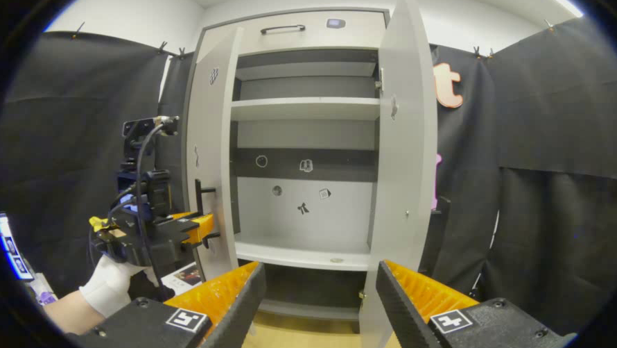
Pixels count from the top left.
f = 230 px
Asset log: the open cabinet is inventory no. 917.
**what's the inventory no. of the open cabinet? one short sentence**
The open cabinet's inventory number is 917.

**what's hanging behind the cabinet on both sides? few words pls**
Black fabric curtains

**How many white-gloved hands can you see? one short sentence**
There is one white-gloved hand, at the lower left.

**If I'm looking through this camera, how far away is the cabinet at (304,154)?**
82 centimetres

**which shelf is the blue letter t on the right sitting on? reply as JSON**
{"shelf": null, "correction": "the letter t is orange, not blue, and it's up against the black curtain rather than on a shelf"}

